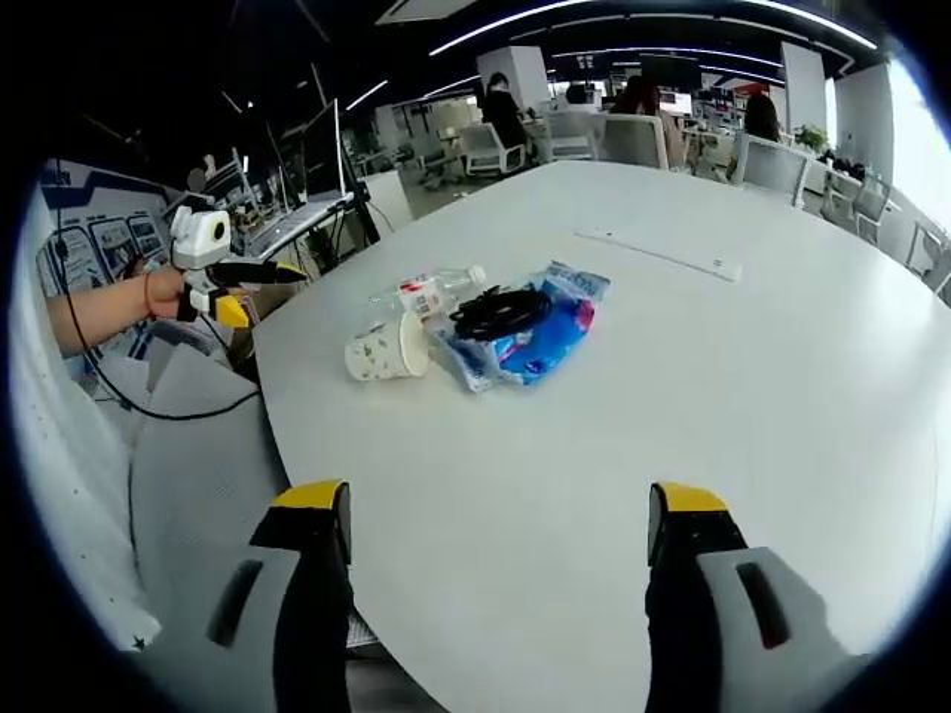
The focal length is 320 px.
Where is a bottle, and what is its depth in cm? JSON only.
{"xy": [434, 293], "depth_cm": 39.0}
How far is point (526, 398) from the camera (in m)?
0.296
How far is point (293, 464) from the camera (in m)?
0.284
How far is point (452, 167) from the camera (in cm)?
396.5
